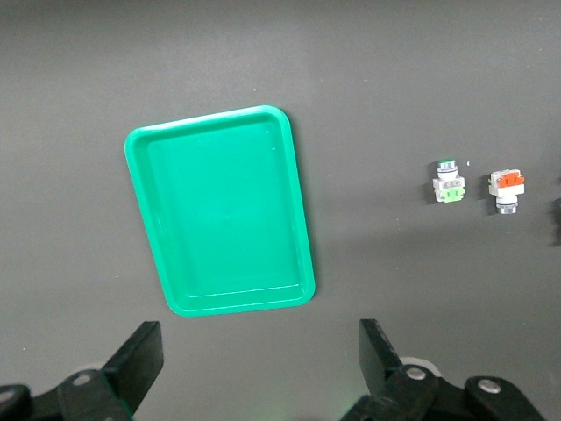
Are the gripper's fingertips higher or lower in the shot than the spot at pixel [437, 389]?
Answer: higher
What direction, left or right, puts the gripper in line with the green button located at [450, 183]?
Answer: right
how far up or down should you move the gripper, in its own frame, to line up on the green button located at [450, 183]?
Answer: up by 7.7 centimeters
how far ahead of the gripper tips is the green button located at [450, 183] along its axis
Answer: 34.7 centimeters
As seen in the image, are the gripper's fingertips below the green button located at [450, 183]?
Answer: yes
